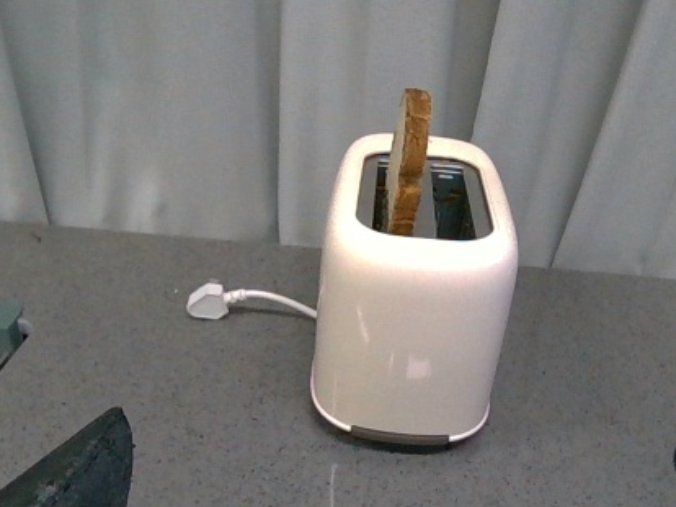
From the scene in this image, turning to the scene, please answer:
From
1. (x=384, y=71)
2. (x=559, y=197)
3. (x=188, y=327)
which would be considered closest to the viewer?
(x=188, y=327)

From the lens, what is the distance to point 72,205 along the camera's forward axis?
76.9 centimetres

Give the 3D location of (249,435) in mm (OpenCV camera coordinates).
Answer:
(-67, 136, 478)

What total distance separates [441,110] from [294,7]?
0.557 ft

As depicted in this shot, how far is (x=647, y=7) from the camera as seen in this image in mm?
571

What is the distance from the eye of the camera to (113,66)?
2.234 ft

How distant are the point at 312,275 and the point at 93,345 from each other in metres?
0.231

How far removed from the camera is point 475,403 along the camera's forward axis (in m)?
0.450

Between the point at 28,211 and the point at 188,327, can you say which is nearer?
the point at 188,327

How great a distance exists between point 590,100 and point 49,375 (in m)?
0.552

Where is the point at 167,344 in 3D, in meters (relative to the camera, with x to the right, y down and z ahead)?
(-0.152, 0.081, 0.576)

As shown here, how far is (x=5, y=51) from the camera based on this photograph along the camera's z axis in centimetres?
66.5

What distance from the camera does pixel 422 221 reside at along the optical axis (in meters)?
0.428

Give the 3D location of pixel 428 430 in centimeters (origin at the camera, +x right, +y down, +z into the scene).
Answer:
(6.4, 12.5, 45.0)

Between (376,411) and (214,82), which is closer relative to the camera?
(376,411)

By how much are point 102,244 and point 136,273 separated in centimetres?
8.2

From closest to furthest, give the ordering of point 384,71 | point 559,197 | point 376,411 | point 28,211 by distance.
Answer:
1. point 376,411
2. point 384,71
3. point 559,197
4. point 28,211

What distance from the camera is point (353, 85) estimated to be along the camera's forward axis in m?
0.653

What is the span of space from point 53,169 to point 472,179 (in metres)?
0.492

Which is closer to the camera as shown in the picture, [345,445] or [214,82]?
[345,445]

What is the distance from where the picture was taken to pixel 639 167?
645 mm

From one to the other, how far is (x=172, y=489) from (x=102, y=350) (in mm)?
180

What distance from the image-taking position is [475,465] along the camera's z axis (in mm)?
463
